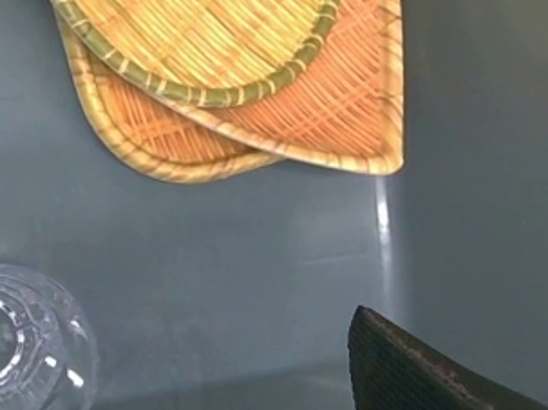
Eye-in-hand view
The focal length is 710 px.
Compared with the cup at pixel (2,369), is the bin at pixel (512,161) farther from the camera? yes
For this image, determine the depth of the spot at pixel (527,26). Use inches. approximately 15.1 in
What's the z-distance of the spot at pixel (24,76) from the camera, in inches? approximately 14.2 in
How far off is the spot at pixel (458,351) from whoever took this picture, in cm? approximately 43.9 cm
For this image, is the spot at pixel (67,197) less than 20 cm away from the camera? no
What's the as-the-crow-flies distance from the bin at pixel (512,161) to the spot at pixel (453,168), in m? approximately 0.041 m
